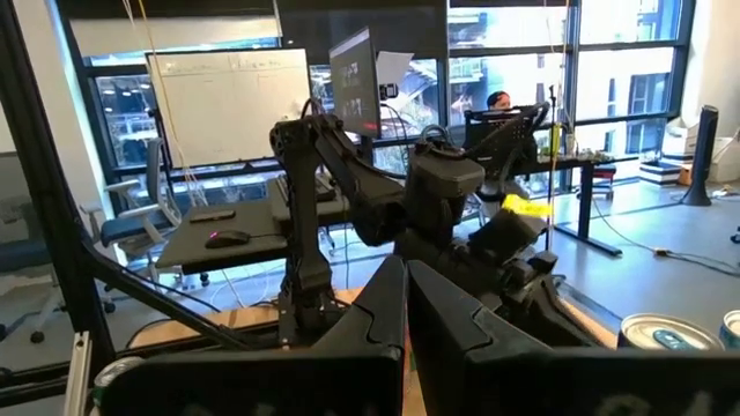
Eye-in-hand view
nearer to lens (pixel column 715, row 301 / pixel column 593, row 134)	Pixel column 715, row 301
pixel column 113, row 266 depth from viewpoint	0.62 metres
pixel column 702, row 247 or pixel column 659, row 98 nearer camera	Pixel column 702, row 247
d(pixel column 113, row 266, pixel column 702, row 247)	3.66 metres
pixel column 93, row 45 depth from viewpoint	2.96 metres
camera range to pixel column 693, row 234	3.07 metres
